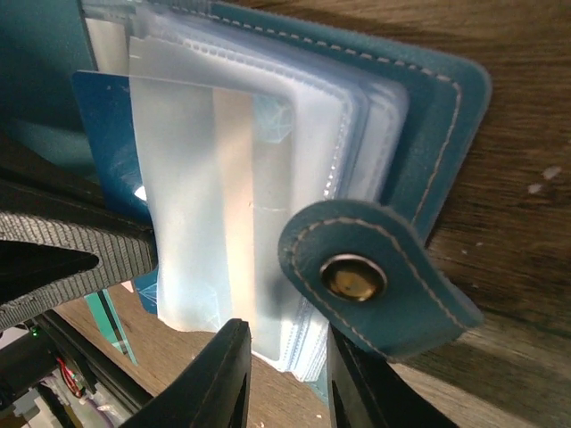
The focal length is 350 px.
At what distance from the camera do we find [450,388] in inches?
3.31

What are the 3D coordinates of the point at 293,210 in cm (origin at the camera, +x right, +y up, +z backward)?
(0.2, 0.1, -7.3)

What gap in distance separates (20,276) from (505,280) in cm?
12.8

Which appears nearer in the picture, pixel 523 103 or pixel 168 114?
pixel 523 103

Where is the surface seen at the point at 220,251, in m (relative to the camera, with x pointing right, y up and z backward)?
(-0.017, -0.010, -0.094)

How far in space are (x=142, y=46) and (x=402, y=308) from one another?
0.245 feet

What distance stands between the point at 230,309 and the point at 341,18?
3.23 inches

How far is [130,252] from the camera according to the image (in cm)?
9.9

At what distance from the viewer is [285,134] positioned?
68 mm

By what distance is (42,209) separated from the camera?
8.7cm

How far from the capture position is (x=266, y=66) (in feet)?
0.21

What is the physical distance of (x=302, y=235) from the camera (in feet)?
0.20

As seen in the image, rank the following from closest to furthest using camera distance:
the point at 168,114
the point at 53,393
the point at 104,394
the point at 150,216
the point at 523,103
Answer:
the point at 523,103 < the point at 168,114 < the point at 150,216 < the point at 104,394 < the point at 53,393

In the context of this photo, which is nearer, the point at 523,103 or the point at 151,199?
the point at 523,103

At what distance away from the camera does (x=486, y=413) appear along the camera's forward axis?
8.1cm

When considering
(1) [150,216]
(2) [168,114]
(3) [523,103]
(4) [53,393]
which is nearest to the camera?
(3) [523,103]

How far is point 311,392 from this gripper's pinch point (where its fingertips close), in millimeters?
44

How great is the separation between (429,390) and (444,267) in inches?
1.54

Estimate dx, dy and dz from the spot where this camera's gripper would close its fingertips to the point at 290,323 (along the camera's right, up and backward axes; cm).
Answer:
(0.0, 0.5, 0.0)

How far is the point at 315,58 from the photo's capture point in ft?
0.21

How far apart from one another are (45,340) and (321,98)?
53.5cm

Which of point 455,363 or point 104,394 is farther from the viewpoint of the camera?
point 104,394

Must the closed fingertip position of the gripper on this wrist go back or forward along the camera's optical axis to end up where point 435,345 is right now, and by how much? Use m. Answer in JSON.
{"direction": "back", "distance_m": 0.033}

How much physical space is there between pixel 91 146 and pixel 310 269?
65 mm

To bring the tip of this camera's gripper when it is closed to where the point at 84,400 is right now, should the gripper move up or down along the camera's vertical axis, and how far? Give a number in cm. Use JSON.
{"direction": "down", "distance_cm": 23.6}

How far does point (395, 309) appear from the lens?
6.1 centimetres

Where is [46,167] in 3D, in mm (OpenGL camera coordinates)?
(-67, 13, -98)
